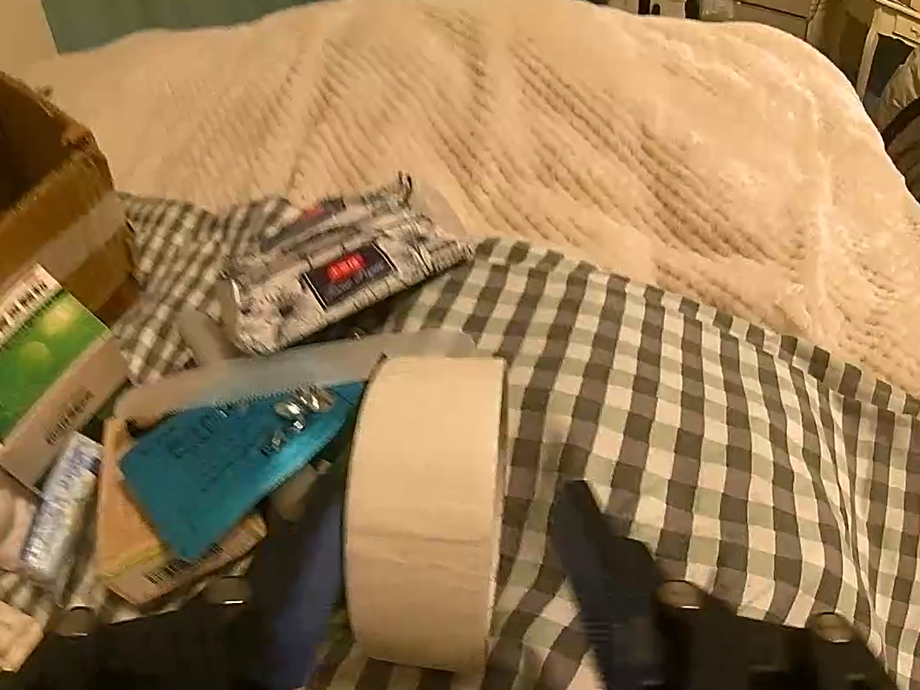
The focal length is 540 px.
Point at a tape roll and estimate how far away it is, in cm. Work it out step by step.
Position in the image: (423, 496)
Opposite edges: (346, 502), (501, 516)
Apparent size = sqrt((501 - 346)**2 + (516 - 502)**2) = 156 px
True size ~ 3.1 cm
Depth = focal length * true size / apparent size = 540 * 3.1 / 156 = 10.7 cm
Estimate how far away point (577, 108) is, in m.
0.36
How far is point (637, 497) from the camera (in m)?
0.15
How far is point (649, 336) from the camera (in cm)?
21.0
